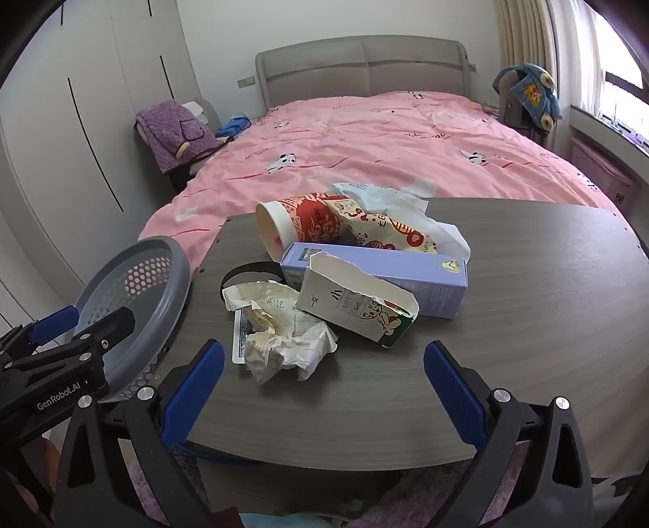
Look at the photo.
- How far back from the lens is the surface at 143,368? Answer in a sentence.
- The camera is 18.2 centimetres from the surface at 143,368.
- Does the surface at 259,71 fall at a range of less than 300 centimetres from the camera? Yes or no?
- Yes.
- How much distance separates the camera from the surface at 335,412? Answer in a sentence.
- The depth is 15.5 centimetres.
- What is the direct line distance between the surface at 143,368 and the surface at 197,114? Answer in a sentence.
- It comes to 198.6 centimetres.
- Distance of the surface at 351,287 from the lens? Answer in a sentence.
- It's roughly 16.4 centimetres from the lens.
